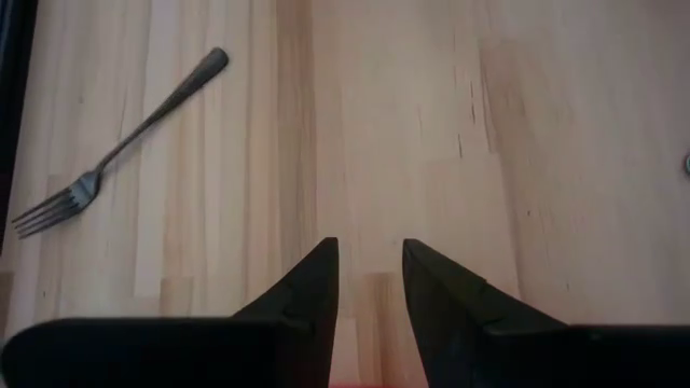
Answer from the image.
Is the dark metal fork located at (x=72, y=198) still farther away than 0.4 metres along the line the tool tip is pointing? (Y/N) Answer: N
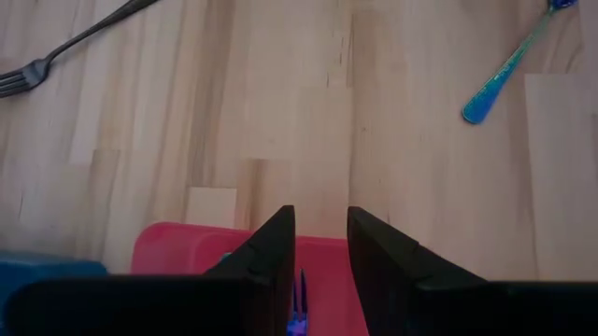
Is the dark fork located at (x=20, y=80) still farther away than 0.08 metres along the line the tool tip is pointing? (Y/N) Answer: Y
